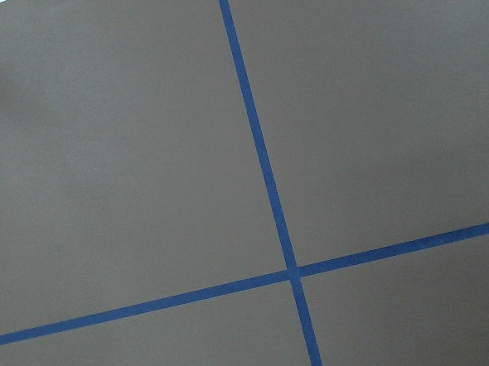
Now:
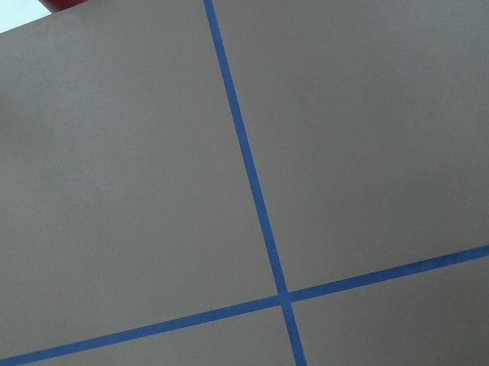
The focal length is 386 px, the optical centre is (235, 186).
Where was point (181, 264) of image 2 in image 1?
[188, 238]
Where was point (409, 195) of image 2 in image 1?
[423, 168]
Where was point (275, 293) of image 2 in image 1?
[284, 268]
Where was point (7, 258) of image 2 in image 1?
[7, 233]
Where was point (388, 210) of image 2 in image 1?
[401, 183]
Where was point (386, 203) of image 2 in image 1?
[399, 175]
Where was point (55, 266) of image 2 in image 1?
[58, 240]
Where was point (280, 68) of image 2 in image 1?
[290, 37]
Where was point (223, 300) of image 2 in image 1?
[230, 275]
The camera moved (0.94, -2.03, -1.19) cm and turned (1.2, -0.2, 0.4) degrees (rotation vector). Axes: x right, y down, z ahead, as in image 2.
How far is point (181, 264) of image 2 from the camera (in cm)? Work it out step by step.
Same point in image 1: (188, 238)
Lens distortion: small
Without the rotation = (188, 238) rotated by (-1.2, 0.2, -0.4) degrees = (190, 247)
Parallax in y = 247 - 264 = -17 px
Pixels from centre = 247 - 186 = 61 px
Depth = (focal length * move down - pixels from centre * move ahead) / parallax = (386 * (-2.03) - 61 * (-1.19)) / (-17) = (-783.58 - (-72.59)) / (-17) = -710.99 / (-17) = 41.8 cm
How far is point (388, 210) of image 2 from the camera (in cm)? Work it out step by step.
Same point in image 1: (401, 183)
Lens distortion: small
Without the rotation = (401, 183) rotated by (-1.2, 0.2, -0.4) degrees = (403, 190)
Parallax in y = 190 - 210 = -20 px
Pixels from centre = 190 - 186 = 4 px
Depth = (focal length * move down - pixels from centre * move ahead) / parallax = (386 * (-2.03) - 4 * (-1.19)) / (-20) = (-783.58 - (-4.76)) / (-20) = -778.82 / (-20) = 38.9 cm
